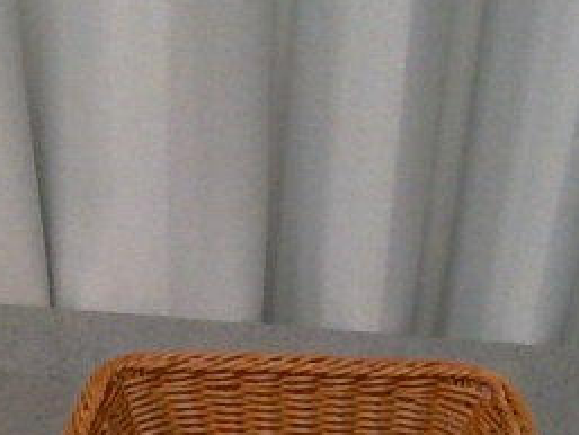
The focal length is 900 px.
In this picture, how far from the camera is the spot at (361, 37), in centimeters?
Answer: About 61.8 cm
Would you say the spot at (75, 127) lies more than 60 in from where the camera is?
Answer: No
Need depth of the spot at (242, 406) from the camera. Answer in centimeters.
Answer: About 51.5 cm
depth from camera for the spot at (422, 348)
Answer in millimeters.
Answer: About 685 mm
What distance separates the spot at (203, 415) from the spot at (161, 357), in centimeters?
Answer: About 4.3 cm
